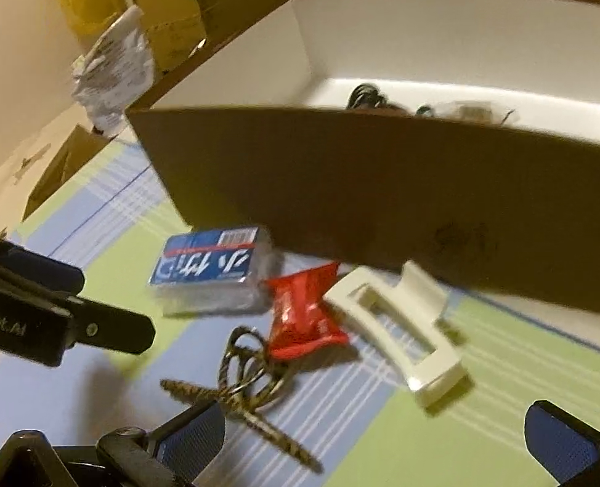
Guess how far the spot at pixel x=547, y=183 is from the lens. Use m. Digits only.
0.186
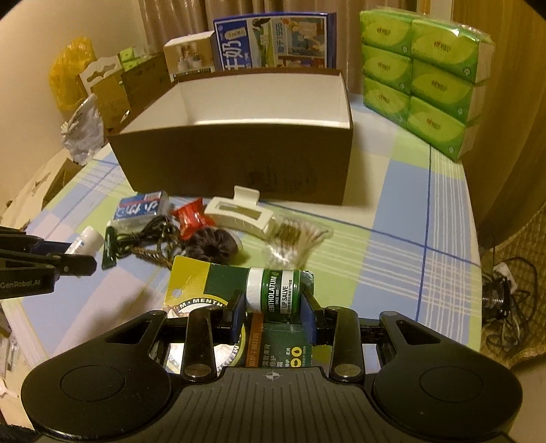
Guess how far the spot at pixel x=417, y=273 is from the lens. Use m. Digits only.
0.265
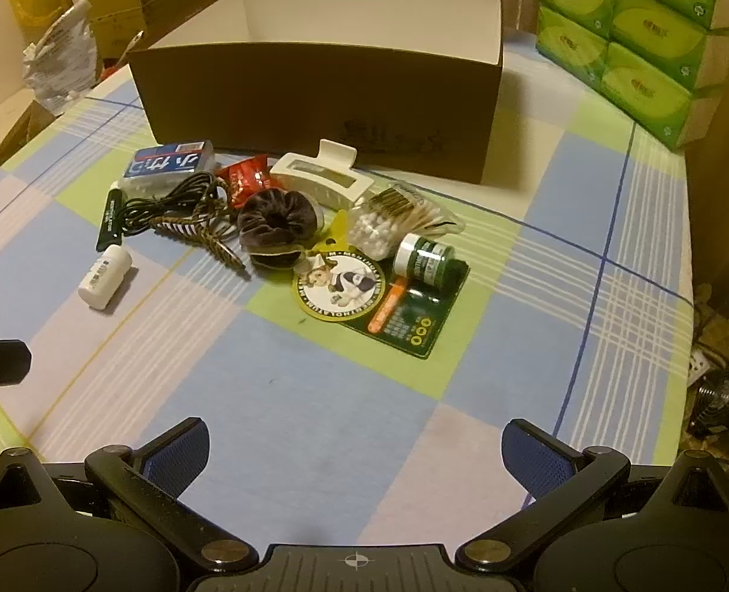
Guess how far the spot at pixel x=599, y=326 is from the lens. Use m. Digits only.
0.295
